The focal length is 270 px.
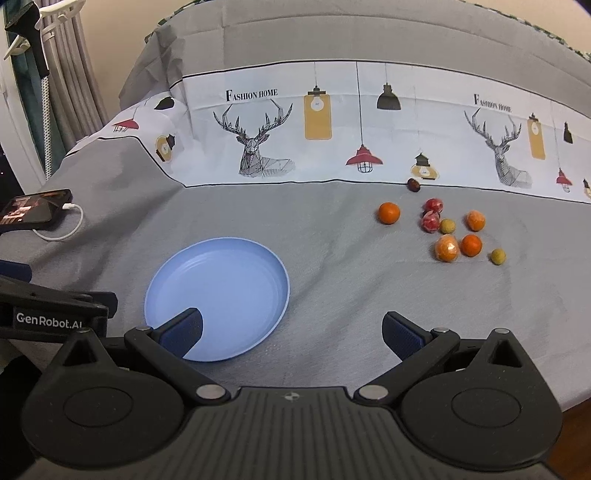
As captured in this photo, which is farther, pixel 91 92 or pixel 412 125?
pixel 91 92

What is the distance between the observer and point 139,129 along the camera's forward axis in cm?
50.8

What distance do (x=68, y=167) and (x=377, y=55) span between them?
716 mm

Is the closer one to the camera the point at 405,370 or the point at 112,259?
the point at 405,370

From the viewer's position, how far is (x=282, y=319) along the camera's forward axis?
1.112ft

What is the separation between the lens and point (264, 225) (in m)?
0.478

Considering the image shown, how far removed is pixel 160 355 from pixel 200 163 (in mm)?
634

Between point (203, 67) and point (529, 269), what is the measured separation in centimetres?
82.9

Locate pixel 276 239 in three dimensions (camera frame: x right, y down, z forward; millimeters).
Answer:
(-26, -13, 451)

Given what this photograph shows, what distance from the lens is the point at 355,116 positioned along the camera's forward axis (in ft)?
1.903

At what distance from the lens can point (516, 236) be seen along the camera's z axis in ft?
1.317

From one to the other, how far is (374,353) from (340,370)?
0.046 m

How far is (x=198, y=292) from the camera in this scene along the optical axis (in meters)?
0.375

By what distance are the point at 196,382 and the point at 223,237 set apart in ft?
1.226

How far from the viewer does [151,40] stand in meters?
0.555

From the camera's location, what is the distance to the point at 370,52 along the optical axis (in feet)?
1.707

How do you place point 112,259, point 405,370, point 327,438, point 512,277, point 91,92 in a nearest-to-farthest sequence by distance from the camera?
1. point 327,438
2. point 405,370
3. point 512,277
4. point 112,259
5. point 91,92

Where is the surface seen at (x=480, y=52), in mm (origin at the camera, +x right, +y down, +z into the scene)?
(493, -511, 458)

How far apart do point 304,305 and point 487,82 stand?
71.6 cm

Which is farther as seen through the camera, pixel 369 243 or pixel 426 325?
pixel 369 243

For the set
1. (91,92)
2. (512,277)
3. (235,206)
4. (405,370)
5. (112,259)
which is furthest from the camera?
(91,92)

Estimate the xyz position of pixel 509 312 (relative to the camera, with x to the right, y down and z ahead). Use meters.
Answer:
(0.315, 0.094, 0.302)

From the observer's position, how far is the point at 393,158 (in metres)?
0.574
